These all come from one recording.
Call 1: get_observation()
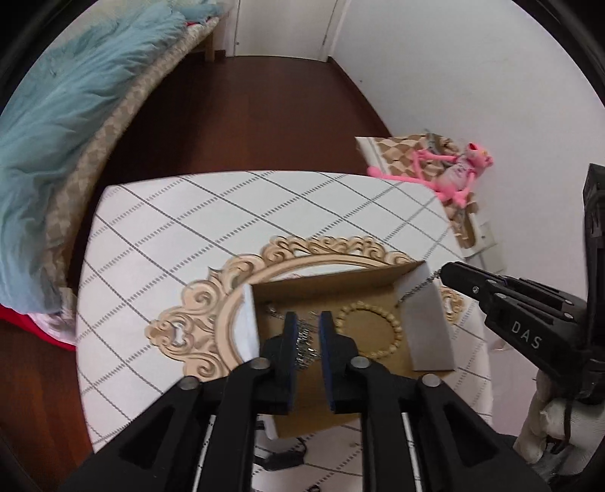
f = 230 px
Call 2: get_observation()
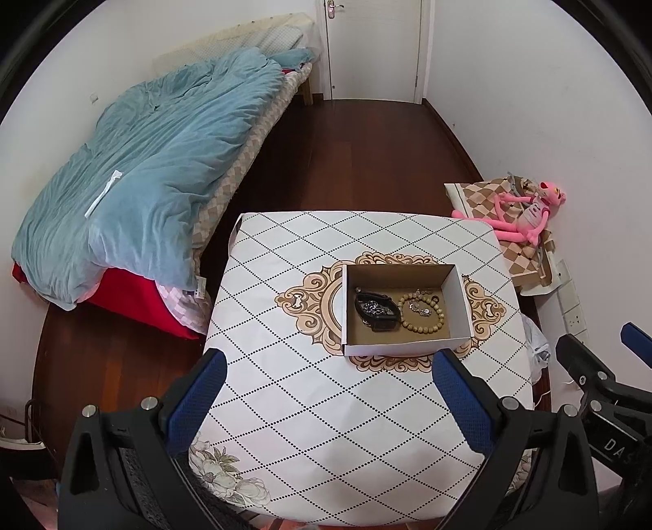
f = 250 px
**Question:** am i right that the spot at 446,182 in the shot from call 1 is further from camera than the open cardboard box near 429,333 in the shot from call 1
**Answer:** Yes.

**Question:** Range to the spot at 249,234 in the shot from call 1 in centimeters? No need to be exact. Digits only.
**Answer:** 27

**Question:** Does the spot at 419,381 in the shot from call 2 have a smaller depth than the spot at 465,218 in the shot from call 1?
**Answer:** Yes.

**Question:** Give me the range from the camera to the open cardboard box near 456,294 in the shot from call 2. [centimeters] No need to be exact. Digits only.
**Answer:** 35

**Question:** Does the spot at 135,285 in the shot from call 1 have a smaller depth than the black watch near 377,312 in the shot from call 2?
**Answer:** Yes.

